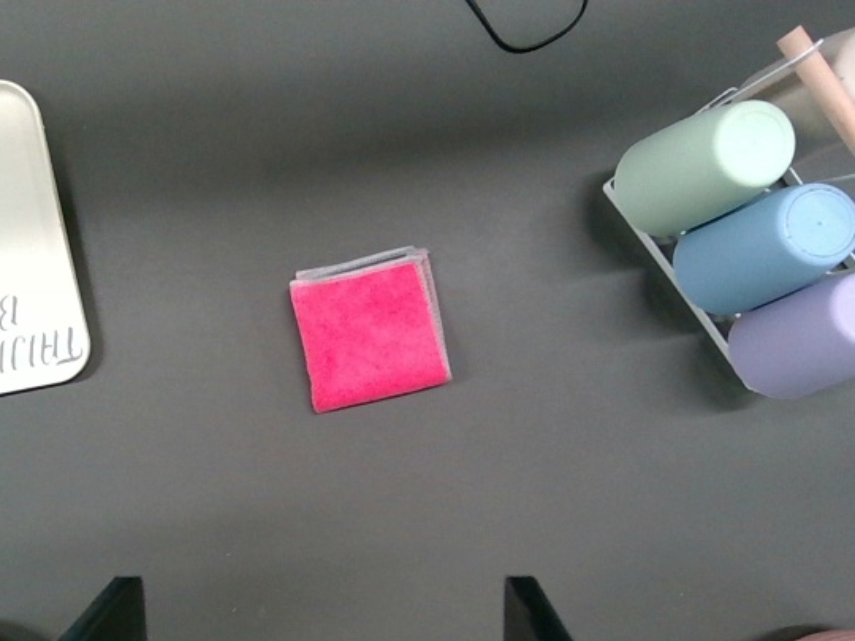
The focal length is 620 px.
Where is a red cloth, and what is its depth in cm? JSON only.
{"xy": [371, 336], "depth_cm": 52.2}
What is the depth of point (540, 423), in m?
0.541
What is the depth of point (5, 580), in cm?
56.9
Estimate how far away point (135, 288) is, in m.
0.546
